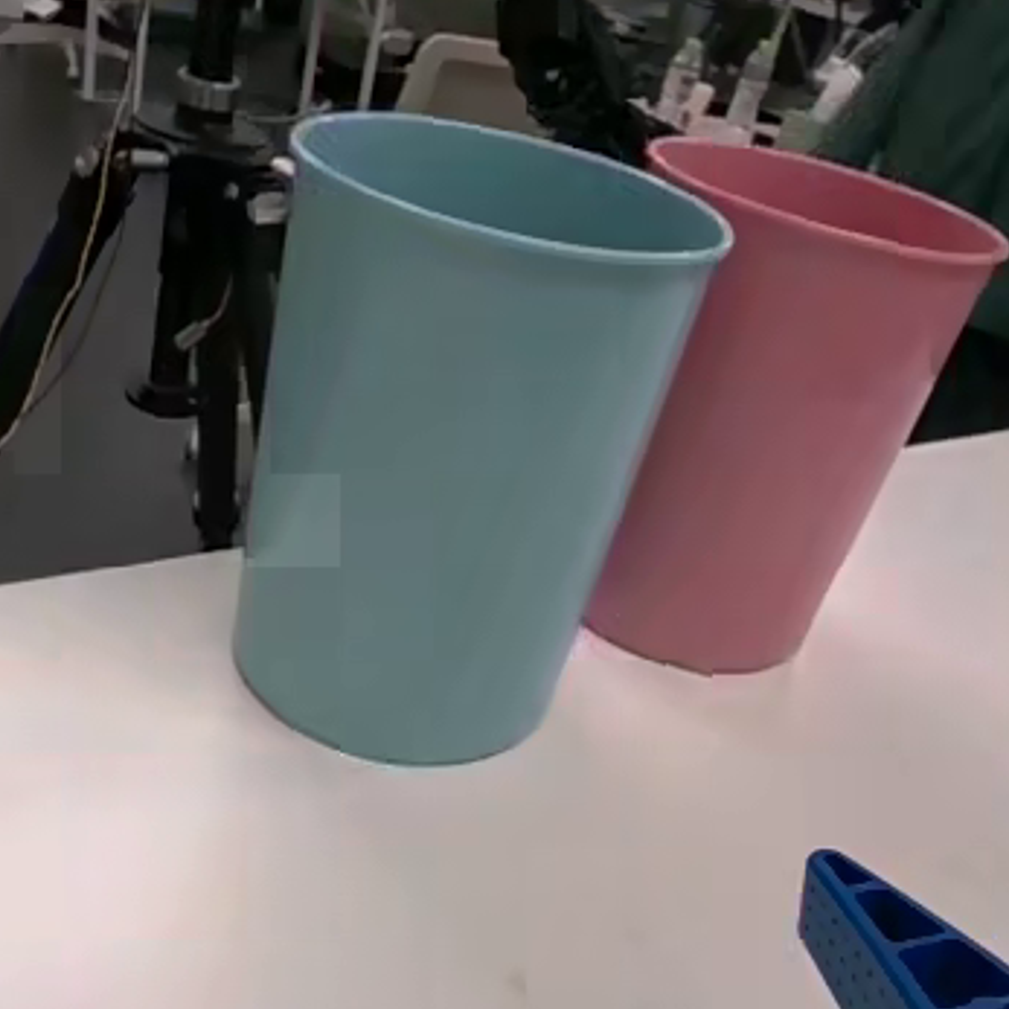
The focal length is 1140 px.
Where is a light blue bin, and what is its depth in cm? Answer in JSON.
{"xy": [463, 455], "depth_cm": 38.9}
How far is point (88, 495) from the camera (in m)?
2.25
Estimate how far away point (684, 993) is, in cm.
39.8
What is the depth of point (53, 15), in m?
5.49
